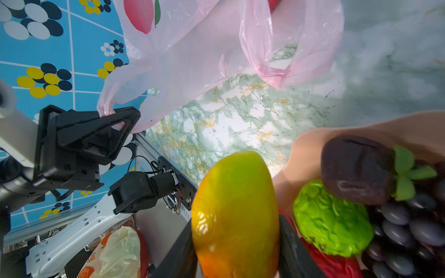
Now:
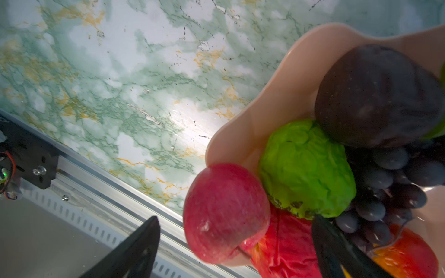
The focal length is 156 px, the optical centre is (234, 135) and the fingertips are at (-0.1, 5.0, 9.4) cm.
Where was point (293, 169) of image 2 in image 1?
[304, 213]
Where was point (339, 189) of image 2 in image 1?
[338, 232]
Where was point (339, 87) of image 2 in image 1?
[324, 164]
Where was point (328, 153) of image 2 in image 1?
[332, 204]
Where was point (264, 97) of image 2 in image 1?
[290, 164]
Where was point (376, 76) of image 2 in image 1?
[332, 162]
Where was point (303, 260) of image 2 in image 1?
out of view
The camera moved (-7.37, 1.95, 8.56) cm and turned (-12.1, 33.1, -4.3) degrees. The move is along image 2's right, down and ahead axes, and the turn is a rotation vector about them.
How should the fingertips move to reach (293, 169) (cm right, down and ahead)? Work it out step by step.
Match in image 1: (304, 213)
Lens distortion: small
Without the rotation = (304, 213) rotated by (12.1, -33.1, 4.3) degrees = (204, 172)
Disparity in x = 204 - 293 = -89 px
Pixels from centre = 204 - 234 = -30 px
Depth = (focal length · move right - pixels from centre · move ahead) / disparity = (156 · (-7.37) - (-30) · 8.56) / (-89) = (-1149.72 - (-256.8)) / (-89) = -892.92 / (-89) = 10.0 cm
Right of the camera = (x - centre x) · depth / focal length = (293 - 234) · 10.0 / 156 = 3.8 cm
Down from the camera = (y - centre y) · depth / focal length = (169 - 135) · 10.0 / 156 = 2.2 cm
Offset = (right, down, depth) - fingertips = (3.8, 2.2, 10.0) - (-0.1, 5.0, 9.4) = (3.9, -2.8, 0.6) cm
Would closing now pinch that exact spot? no
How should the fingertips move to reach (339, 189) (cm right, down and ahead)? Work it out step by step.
Match in image 1: (338, 232)
Lens distortion: small
Without the rotation = (338, 232) rotated by (12.1, -33.1, 4.3) degrees = (227, 183)
Disparity in x = 227 - 339 = -112 px
Pixels from centre = 227 - 234 = -7 px
Depth = (focal length · move right - pixels from centre · move ahead) / disparity = (156 · (-7.37) - (-7) · 8.56) / (-112) = (-1149.72 - (-59.92)) / (-112) = -1089.8 / (-112) = 9.7 cm
Right of the camera ≈ 6.5 cm
Down from the camera ≈ 3.2 cm
Offset = (right, down, depth) - fingertips = (6.5, 3.2, 9.7) - (-0.1, 5.0, 9.4) = (6.6, -1.8, 0.3) cm
Would closing now pinch that exact spot? no
